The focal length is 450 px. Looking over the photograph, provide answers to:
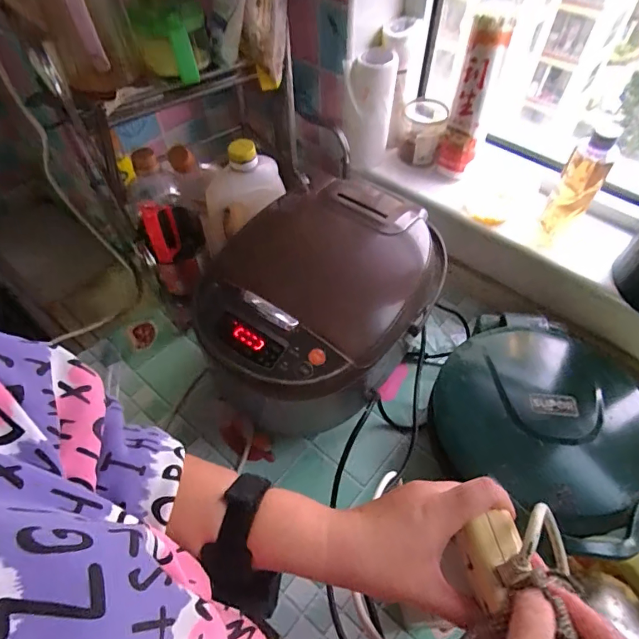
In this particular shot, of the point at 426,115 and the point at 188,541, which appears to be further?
the point at 426,115

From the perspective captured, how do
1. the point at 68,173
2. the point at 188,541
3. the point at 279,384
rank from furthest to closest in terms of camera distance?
1. the point at 68,173
2. the point at 279,384
3. the point at 188,541

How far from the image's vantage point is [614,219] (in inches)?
26.43

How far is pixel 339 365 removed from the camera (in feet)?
1.64

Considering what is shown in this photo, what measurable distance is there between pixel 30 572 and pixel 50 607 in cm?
1.6

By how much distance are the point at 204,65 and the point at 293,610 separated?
71.2cm

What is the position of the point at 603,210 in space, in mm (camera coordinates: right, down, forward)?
(426, -164, 669)

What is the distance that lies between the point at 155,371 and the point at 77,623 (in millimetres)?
624

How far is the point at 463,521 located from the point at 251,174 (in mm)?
554

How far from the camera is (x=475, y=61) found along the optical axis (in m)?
0.68

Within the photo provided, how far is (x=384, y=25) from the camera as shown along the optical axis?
73.8 centimetres

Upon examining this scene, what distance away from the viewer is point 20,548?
177 millimetres

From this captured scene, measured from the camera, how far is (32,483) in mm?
239

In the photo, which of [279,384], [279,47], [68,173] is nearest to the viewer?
[279,384]

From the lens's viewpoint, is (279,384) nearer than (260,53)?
Yes

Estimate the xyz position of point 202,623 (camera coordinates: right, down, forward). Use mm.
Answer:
(-61, 159, 233)

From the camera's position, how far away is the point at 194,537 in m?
0.31

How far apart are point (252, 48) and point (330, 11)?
18.7 centimetres

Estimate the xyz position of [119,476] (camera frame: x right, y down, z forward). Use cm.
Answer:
(-13.8, 10.8, 30.7)

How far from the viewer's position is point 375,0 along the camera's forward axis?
0.70 metres

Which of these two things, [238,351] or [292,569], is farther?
[238,351]

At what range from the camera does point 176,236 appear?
2.393 feet

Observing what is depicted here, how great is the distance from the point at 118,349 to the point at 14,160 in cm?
51.8
